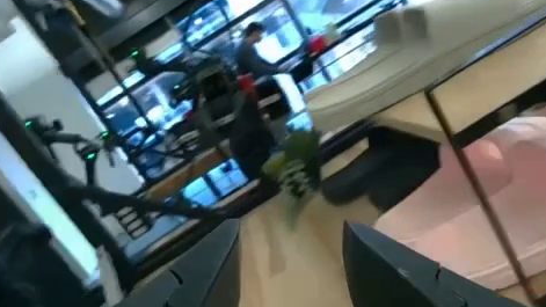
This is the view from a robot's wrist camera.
Checking: how far is the spot at pixel (173, 269) from my camera right now? Reply in plain English.
72 millimetres.

Find the depth of the spot at pixel (328, 63). Reply in plain English.
Roughly 3985 millimetres.

Determine whether the spot at pixel (268, 41) or the spot at pixel (326, 131) is closer to the camera. Reply in plain English.
That's the spot at pixel (326, 131).

Need to know the nearer one: the spot at pixel (82, 202) or the spot at pixel (435, 70). Reply in plain English.
Looks like the spot at pixel (435, 70).

The spot at pixel (540, 174) is how far from the camera? Reply in plain English.
That's 326 millimetres.

How far from the spot at pixel (540, 174) is the spot at pixel (173, 269)? Reply in plain English.
Estimated: 357 millimetres.

